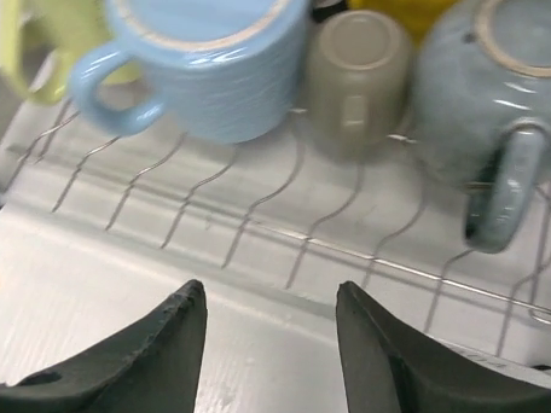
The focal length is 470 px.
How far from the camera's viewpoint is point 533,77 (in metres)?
0.20

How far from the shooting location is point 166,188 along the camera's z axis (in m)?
0.33

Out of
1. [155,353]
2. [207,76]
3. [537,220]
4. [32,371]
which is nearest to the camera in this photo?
[155,353]

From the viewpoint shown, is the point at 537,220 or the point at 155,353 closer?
the point at 155,353

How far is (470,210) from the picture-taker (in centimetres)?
23.2

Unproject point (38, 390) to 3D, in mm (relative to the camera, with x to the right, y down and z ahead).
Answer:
(-33, 26, 63)

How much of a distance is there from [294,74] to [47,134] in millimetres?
203

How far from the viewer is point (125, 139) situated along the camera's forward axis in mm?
348

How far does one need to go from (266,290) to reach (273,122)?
0.10 meters

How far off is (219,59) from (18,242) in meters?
0.20

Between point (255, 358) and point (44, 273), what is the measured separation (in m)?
0.15

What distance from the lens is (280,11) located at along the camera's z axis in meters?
0.22

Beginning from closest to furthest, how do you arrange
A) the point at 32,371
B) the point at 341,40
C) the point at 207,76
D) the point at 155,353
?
the point at 155,353 < the point at 207,76 < the point at 341,40 < the point at 32,371

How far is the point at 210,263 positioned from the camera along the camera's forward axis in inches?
12.07

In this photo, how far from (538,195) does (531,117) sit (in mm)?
138

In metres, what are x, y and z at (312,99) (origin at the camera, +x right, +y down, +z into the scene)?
(0.021, -0.061, 0.273)

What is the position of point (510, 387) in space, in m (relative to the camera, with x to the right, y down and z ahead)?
(0.035, 0.027, 0.067)

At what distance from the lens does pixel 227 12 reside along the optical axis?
0.723 feet

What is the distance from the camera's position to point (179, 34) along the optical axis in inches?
8.58

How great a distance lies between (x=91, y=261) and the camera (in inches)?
12.26

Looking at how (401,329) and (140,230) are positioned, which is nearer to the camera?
(401,329)

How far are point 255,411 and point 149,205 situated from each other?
15.3cm

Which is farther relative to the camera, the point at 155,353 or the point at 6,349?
the point at 6,349
